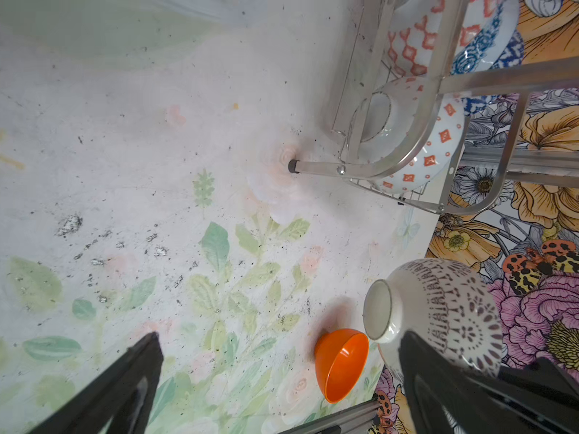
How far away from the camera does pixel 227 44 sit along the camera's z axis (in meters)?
0.221

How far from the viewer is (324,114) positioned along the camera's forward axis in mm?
321

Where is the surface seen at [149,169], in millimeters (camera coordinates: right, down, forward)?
(-121, -38, 205)

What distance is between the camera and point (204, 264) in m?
0.260

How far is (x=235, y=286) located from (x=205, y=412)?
158mm

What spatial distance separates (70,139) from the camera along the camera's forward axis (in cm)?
16.8

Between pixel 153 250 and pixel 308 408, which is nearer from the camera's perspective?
pixel 153 250

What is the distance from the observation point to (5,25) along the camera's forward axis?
0.448ft

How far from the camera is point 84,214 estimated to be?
18.4 centimetres

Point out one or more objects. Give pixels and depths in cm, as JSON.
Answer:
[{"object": "dish rack", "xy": [545, 73], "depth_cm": 14.3}]

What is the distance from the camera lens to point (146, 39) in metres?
0.181

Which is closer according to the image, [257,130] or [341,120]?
[257,130]

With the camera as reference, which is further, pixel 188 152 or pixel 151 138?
pixel 188 152

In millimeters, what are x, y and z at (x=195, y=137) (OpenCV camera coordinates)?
(-88, -69, 223)

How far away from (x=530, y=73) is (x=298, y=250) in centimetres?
27.1

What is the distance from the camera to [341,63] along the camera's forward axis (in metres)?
0.320

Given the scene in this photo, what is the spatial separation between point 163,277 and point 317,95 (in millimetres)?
264

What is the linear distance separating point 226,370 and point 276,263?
143 mm
